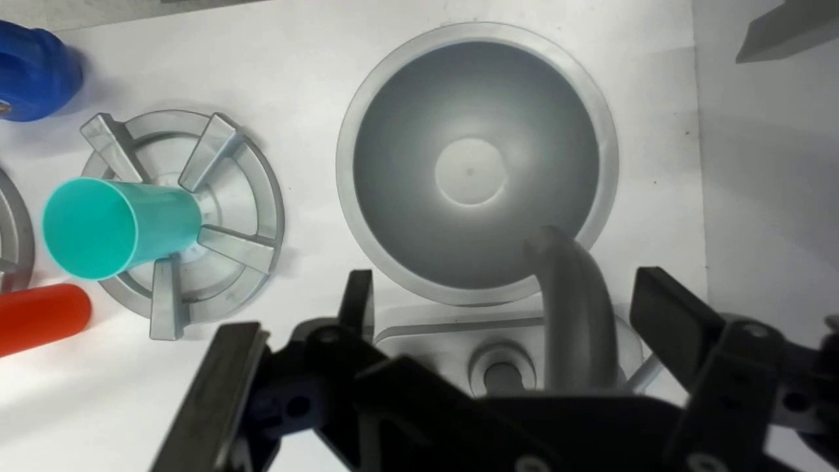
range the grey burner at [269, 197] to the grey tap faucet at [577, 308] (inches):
8.2
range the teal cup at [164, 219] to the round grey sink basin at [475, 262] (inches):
6.8
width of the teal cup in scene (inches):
1.8
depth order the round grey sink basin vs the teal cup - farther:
round grey sink basin
